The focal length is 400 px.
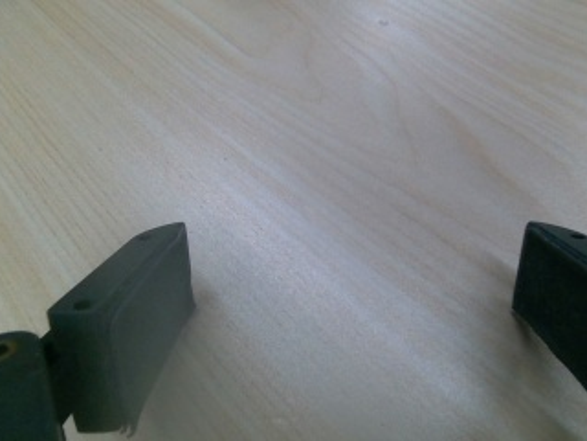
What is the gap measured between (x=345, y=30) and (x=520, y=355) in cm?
12.5

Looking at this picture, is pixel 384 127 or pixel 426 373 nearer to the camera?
pixel 426 373

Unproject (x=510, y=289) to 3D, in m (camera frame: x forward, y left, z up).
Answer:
(0.100, -0.056, -0.018)

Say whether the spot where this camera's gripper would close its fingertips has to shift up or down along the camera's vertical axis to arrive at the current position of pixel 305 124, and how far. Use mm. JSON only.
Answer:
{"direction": "up", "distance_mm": 38}

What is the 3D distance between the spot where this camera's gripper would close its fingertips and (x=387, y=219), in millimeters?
13

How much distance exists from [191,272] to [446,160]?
8.2cm

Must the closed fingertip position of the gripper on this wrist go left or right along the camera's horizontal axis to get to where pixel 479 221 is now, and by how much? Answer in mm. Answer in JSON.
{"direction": "right", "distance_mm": 37}

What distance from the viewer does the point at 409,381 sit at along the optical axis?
92 millimetres

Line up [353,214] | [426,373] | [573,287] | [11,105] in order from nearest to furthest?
1. [573,287]
2. [426,373]
3. [353,214]
4. [11,105]

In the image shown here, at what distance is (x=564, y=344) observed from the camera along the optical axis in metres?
0.07

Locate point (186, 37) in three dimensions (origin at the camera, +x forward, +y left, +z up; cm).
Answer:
(15.5, 4.1, 7.0)

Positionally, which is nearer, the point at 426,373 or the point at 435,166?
the point at 426,373

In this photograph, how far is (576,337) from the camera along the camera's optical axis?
6.8 cm

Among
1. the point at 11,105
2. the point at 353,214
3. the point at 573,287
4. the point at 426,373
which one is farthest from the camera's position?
the point at 11,105

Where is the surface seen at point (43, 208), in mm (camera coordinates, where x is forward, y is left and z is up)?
(123, 74, 4)

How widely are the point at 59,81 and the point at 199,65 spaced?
1.98 inches

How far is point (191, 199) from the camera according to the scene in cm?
12.0

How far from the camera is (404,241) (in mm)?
108

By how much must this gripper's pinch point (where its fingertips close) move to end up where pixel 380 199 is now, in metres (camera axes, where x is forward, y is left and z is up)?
(0.003, -0.010, 0.013)

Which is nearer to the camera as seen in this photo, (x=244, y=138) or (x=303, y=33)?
(x=244, y=138)

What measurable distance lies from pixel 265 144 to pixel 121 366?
0.08 m

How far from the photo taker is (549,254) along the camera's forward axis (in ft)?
0.24

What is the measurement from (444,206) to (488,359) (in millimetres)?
42

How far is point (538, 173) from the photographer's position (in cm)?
11.5

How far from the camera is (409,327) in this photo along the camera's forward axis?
0.319 ft

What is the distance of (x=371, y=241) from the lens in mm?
109

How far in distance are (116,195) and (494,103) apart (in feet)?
0.41
